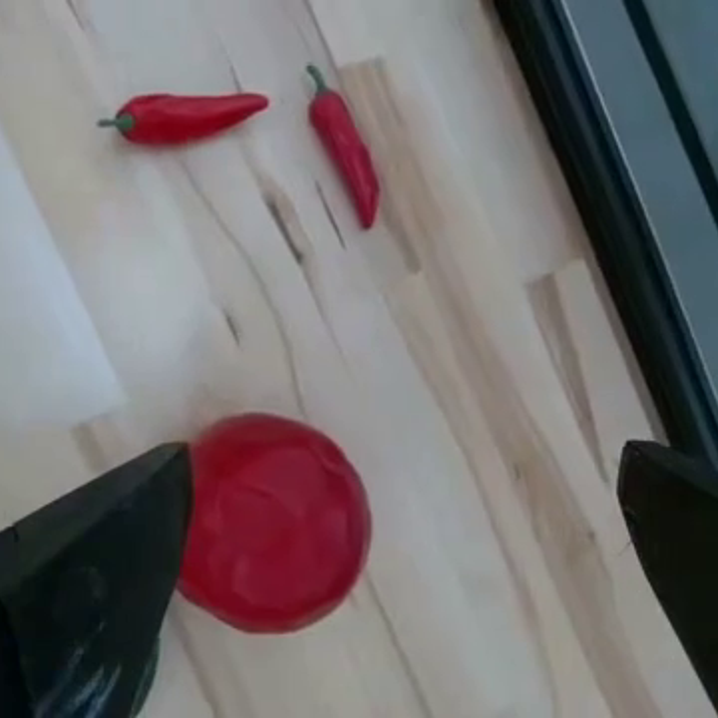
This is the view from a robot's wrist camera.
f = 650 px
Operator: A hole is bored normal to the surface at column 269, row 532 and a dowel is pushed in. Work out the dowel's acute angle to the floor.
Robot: 71 deg.
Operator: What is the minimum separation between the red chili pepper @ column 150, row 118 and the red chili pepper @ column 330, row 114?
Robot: 2.1 centimeters.
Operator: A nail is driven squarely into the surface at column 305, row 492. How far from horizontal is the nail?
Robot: 70 deg.
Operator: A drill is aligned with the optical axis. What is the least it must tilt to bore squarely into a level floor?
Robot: 26 deg.
